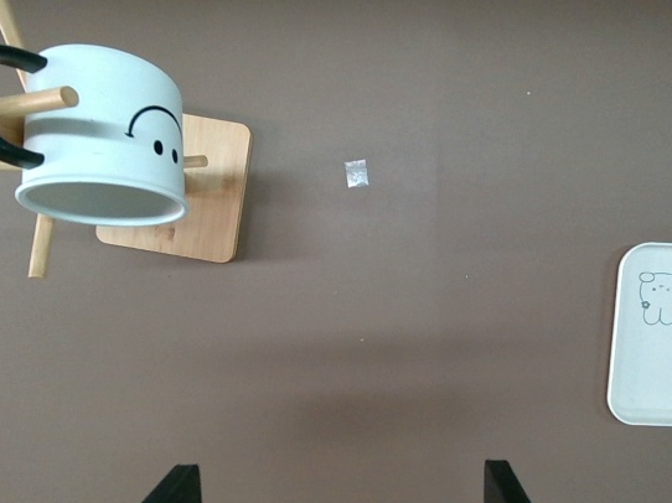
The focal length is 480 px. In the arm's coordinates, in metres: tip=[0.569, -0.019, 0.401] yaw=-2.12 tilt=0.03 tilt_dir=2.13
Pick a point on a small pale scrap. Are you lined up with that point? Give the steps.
Small pale scrap: at (357, 172)
Where the gripper would land: (372, 305)
Error right in the image ≈ -0.014 m
Error up in the image ≈ 0.155 m
Image right, in the arm's axes = (cos(yaw), sin(yaw)) = (cos(-2.12), sin(-2.12)) = (-0.522, -0.853)
Image up, in the arm's axes = (-sin(yaw), cos(yaw)) = (0.853, -0.522)
Move = error right × image right + error up × image up = -0.014 × (-0.522, -0.853) + 0.155 × (0.853, -0.522) = (0.140, -0.069) m
New position = tip + move = (0.569, -0.019) + (0.140, -0.069) = (0.709, -0.088) m
Distance to move = √(0.140² + (-0.069)²) = 0.156 m
Lined up (within 0.02 m)? 0.156 ≥ 0.02, so no
